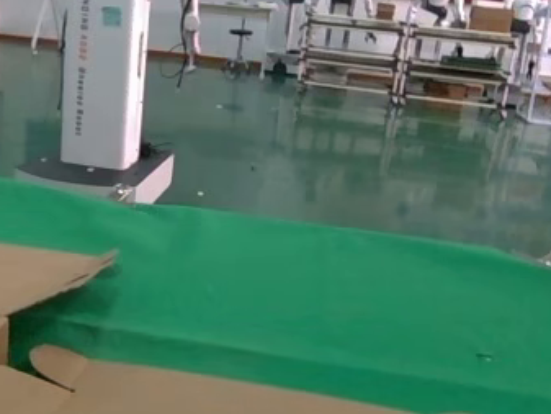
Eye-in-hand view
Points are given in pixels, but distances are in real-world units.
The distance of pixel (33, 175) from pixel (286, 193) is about 5.0 feet.
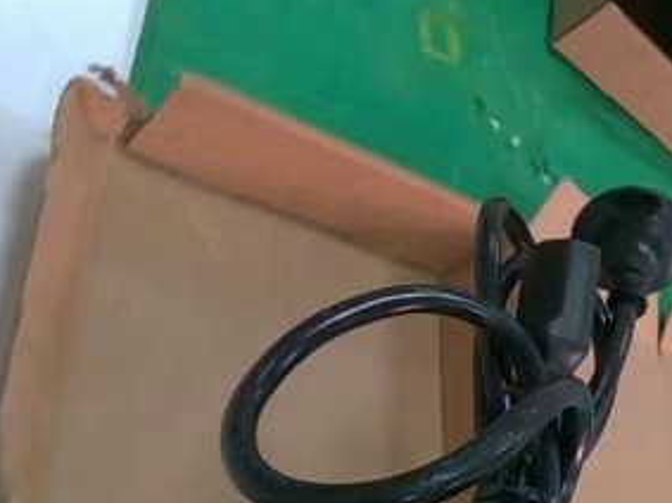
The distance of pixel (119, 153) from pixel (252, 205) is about 0.2 feet.
